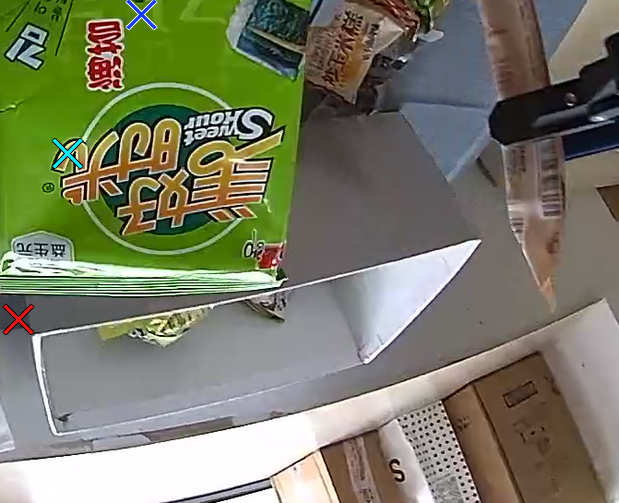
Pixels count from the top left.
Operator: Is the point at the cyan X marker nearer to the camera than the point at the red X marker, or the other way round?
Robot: the point at the cyan X marker
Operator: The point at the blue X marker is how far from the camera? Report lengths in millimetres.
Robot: 95 mm
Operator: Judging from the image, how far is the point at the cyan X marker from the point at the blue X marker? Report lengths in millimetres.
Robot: 32 mm
